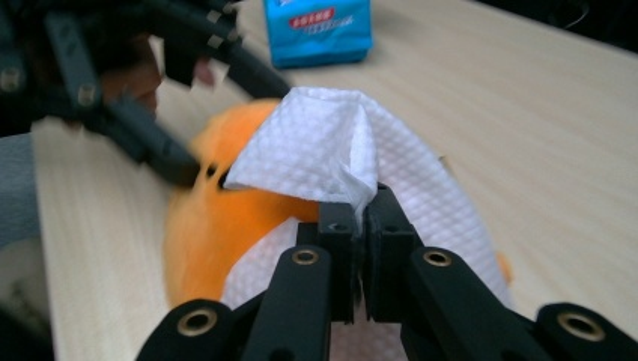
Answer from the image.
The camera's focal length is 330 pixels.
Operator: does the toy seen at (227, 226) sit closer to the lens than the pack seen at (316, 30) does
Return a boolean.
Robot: true
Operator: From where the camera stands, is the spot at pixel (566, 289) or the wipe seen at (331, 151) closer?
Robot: the wipe seen at (331, 151)
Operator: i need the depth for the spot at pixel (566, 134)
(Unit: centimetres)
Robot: approximately 28 centimetres
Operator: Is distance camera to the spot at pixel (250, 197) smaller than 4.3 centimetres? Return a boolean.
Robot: false
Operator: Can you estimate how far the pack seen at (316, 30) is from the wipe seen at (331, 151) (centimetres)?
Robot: approximately 29 centimetres
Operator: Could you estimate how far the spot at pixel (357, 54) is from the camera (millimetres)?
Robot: approximately 363 millimetres
